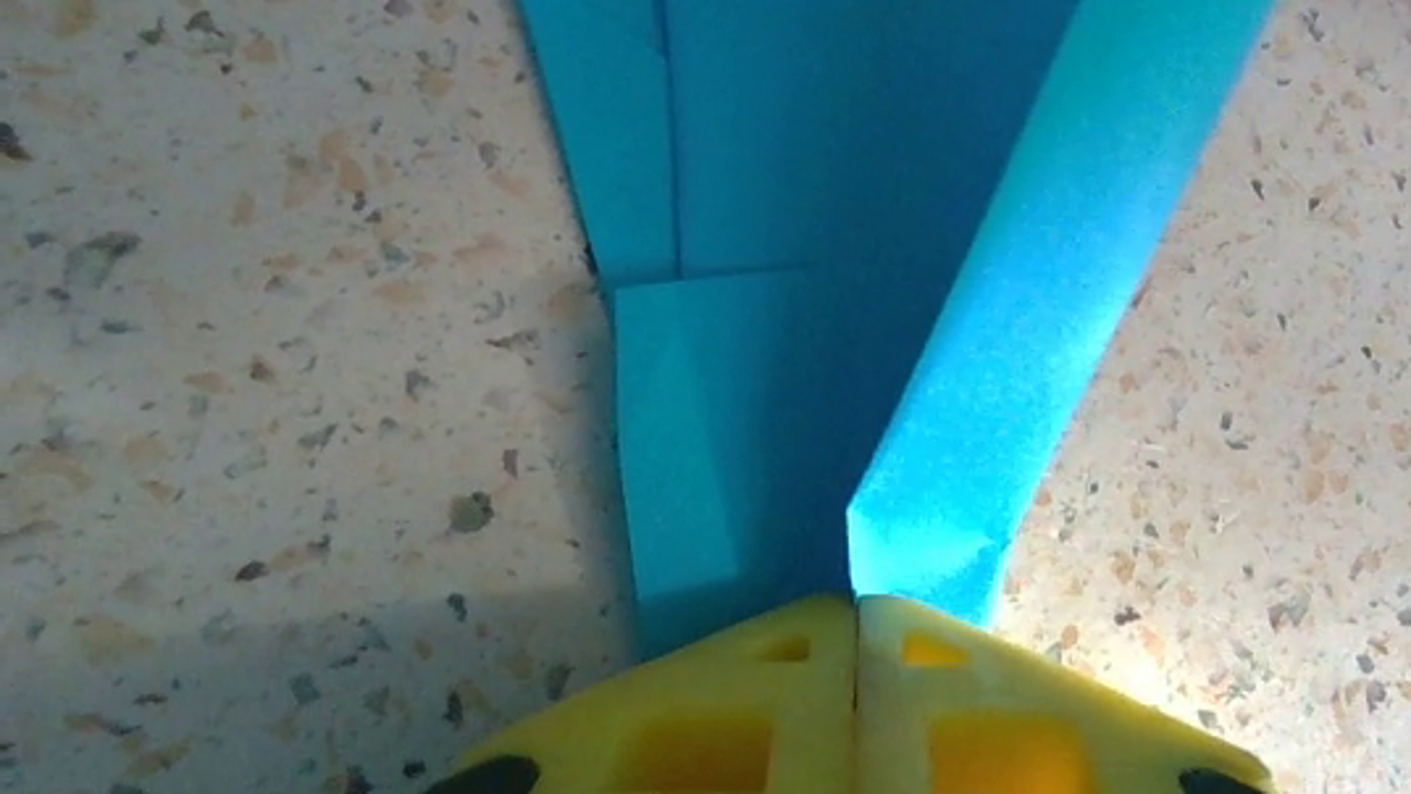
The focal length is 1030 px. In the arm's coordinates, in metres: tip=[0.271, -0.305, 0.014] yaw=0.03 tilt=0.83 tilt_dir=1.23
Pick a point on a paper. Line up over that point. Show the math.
Paper: at (897, 9)
Spot straight below the gripper: (839, 655)
Error right in the picture ~ 0.005 m
Error up in the picture ~ 0.067 m
Picture right, in the arm's axes = (cos(yaw), sin(yaw)) = (cos(0.03), sin(0.03)) = (1.000, 0.030)
Picture up, in the arm's axes = (-sin(yaw), cos(yaw)) = (-0.030, 1.000)
Move = error right * picture right + error up * picture up = 0.005 * (1.000, 0.030) + 0.067 * (-0.030, 1.000) = (0.003, 0.067) m
Goal = tip + move = (0.271, -0.305) + (0.003, 0.067) = (0.274, -0.238) m
Length of the move = sqrt(0.003**2 + 0.067**2) = 0.067 m
Lined up before moving (within 0.02 m)? 0.067 >= 0.02, so no
